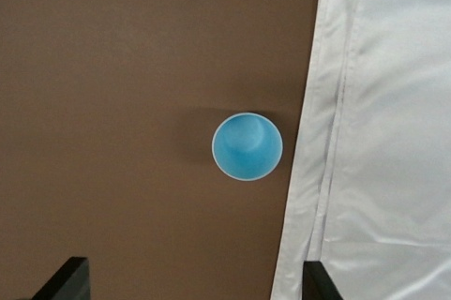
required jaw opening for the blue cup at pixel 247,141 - 8.4 centimeters
